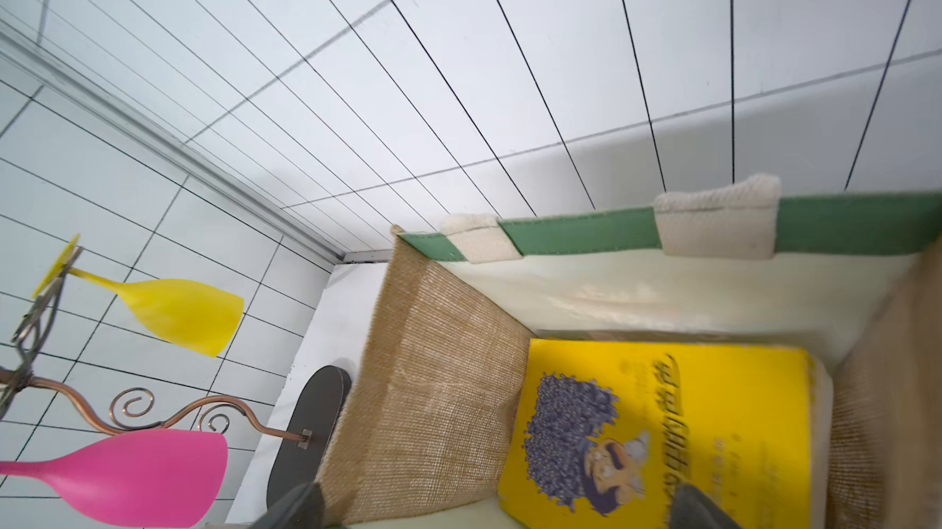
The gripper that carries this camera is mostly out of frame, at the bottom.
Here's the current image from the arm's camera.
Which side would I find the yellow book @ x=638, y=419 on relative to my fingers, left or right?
Right

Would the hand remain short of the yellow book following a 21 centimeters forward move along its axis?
No

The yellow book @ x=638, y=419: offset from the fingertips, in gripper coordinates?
Right 9.9 centimeters, down 9.2 centimeters and forward 12.7 centimeters

